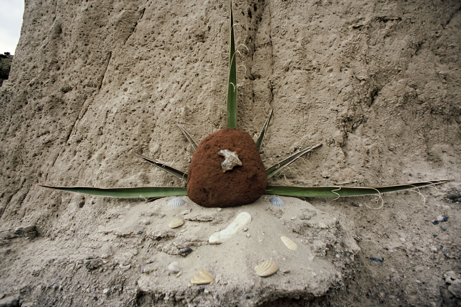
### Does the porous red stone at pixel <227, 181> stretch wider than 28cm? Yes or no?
No.

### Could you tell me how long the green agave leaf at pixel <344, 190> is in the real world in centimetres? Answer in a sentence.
The actual length of the green agave leaf at pixel <344, 190> is close to 44.9cm.

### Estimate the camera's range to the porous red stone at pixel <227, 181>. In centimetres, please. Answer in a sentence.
In this image, the depth of the porous red stone at pixel <227, 181> is roughly 57.0cm.

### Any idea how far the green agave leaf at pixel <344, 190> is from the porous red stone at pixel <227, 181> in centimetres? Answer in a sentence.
As the crow flies, the green agave leaf at pixel <344, 190> to the porous red stone at pixel <227, 181> is 28.5cm.

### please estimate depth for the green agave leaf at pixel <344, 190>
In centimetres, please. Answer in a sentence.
The photo places the green agave leaf at pixel <344, 190> at a depth of 60.0cm.

